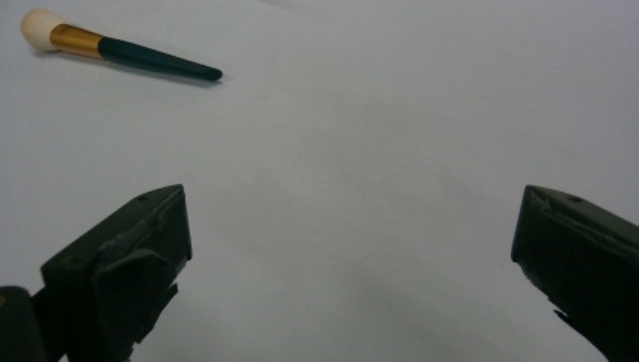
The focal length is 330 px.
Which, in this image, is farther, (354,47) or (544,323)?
(354,47)

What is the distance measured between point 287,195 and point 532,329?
13.1 cm

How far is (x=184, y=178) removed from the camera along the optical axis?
0.633ft

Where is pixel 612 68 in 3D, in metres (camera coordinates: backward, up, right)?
(-0.208, 0.071, 0.187)

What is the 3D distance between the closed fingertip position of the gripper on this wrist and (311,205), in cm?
6.7

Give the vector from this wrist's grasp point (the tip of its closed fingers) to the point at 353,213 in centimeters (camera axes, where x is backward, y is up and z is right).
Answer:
(-6.1, -1.1, 0.9)

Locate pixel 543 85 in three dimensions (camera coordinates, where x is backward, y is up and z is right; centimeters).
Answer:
(-20.5, 6.0, 14.1)

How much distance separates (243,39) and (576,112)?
22.8 cm

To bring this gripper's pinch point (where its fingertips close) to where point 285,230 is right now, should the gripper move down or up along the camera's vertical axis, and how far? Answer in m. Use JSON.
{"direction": "down", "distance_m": 0.019}

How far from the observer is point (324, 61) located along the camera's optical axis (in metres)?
0.231

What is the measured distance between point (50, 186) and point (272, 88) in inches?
5.92

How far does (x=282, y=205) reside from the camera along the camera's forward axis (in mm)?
179

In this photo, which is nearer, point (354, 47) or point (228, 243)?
point (228, 243)

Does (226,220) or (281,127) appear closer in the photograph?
(226,220)

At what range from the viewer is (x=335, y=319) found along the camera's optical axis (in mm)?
150

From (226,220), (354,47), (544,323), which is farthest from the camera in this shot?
(354,47)

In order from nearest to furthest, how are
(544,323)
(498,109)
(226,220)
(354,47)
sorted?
(544,323) < (226,220) < (498,109) < (354,47)

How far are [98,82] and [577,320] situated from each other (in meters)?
0.297

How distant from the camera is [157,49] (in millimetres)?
253

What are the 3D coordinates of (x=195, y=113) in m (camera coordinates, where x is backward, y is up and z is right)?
(-0.217, 0.044, -0.082)

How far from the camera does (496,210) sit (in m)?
0.168

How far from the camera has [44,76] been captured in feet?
0.820

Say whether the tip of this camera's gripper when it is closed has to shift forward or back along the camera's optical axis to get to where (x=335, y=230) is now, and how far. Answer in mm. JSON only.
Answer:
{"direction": "forward", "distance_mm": 58}

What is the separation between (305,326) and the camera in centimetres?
15.0

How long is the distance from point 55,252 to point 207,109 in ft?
0.389

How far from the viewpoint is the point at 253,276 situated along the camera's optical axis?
0.532ft

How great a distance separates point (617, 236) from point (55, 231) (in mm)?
241
